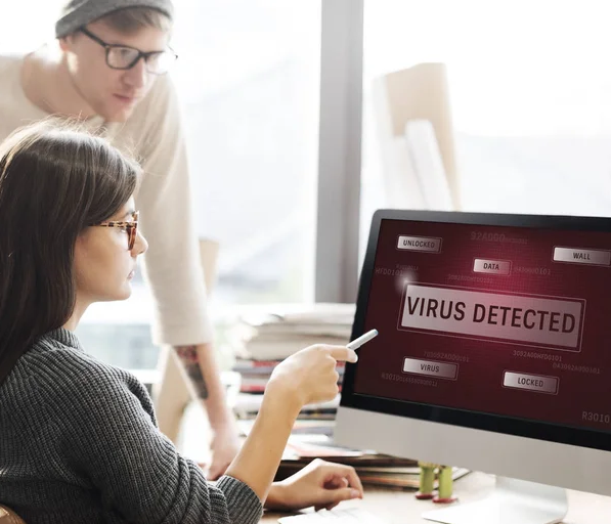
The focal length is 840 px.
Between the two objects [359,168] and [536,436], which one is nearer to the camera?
[536,436]

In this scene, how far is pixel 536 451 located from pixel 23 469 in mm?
723

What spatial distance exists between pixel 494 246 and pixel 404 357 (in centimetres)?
24

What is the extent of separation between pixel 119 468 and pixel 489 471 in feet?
1.87

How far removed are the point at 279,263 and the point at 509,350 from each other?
112 cm

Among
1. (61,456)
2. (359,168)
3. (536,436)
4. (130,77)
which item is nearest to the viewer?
(61,456)

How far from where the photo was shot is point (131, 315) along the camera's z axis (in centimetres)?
238

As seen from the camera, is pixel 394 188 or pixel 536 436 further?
pixel 394 188

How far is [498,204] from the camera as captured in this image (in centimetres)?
204

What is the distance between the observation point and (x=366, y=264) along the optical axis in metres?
1.48

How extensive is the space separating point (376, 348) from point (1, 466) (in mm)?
631

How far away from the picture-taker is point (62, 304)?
113cm

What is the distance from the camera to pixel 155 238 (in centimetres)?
185

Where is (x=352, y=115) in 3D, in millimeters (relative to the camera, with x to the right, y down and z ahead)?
(122, -382, 2195)

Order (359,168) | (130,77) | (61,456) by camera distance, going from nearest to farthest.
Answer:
(61,456)
(130,77)
(359,168)

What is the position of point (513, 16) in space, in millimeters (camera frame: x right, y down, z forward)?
(485, -572, 1969)

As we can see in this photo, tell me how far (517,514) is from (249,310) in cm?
94

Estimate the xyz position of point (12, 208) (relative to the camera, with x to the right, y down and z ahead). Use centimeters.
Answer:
(-39, -7, 113)

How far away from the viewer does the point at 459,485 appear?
155 cm

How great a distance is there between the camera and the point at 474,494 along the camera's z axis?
149 centimetres

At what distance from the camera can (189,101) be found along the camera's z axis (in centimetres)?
231

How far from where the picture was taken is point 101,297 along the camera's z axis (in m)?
1.21

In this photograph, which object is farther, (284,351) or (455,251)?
(284,351)
